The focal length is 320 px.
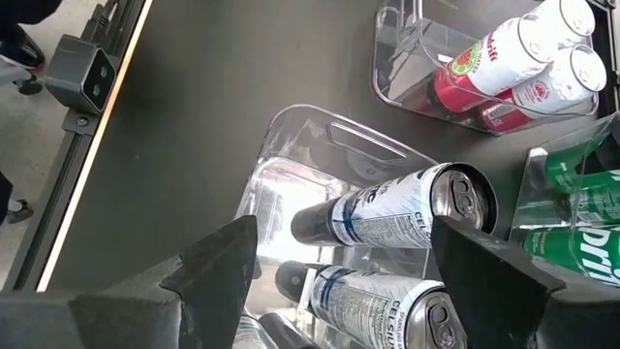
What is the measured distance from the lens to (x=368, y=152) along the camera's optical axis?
278 millimetres

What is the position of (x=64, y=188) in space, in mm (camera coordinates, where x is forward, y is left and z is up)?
(265, 212, -12)

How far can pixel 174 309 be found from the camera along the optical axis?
57mm

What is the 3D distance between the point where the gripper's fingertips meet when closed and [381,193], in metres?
0.143

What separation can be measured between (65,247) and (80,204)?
0.121ft

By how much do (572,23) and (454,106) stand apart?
14.0 cm

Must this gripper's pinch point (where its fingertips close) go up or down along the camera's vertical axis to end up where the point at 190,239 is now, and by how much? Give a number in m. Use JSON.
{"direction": "down", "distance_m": 0.042}

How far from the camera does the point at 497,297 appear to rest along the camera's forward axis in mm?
72

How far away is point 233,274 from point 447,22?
50.5 centimetres

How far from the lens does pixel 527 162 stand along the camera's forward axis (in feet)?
1.503

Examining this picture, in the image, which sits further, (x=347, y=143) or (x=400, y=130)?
(x=400, y=130)

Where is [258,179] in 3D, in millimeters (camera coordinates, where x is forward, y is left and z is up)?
(322, 56, -5)

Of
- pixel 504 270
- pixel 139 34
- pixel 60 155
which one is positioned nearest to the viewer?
pixel 504 270

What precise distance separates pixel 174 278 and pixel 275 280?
25.8 cm

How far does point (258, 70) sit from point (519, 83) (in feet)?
1.003

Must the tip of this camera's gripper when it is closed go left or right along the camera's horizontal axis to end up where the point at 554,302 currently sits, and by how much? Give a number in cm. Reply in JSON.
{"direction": "right", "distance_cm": 3.3}

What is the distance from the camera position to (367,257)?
34.4 centimetres

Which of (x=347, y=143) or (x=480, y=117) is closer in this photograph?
(x=347, y=143)

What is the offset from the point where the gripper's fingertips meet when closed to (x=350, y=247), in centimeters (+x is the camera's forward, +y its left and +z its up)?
(23.1, -3.0, -6.0)

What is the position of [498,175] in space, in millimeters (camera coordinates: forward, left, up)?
(437, -260, -1)

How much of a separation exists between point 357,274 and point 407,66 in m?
0.233

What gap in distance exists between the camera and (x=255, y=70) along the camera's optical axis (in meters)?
0.346

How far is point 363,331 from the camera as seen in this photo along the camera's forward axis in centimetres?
20.5

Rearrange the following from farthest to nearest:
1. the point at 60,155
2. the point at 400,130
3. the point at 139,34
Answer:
the point at 400,130 → the point at 139,34 → the point at 60,155

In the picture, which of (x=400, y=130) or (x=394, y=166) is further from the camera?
(x=400, y=130)

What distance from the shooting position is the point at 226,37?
1.121ft

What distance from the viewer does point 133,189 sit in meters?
0.282
